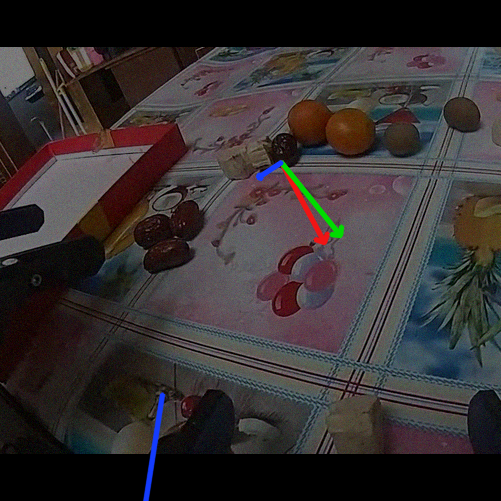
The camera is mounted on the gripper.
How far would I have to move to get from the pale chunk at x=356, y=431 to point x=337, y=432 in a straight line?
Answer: I get 0.6cm.
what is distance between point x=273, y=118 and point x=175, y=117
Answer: Close to 16.8cm.
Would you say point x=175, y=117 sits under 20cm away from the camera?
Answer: No.
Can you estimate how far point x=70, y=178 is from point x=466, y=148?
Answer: It's about 40.7cm.
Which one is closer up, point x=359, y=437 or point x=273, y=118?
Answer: It's point x=359, y=437.
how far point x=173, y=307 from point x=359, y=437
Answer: About 13.4cm, straight-line.
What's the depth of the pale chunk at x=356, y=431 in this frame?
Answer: 11.0cm from the camera.
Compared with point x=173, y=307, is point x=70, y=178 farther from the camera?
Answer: Yes.
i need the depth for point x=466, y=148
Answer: Maybe 22.7cm.
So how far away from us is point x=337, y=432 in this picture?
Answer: 11.1cm from the camera.
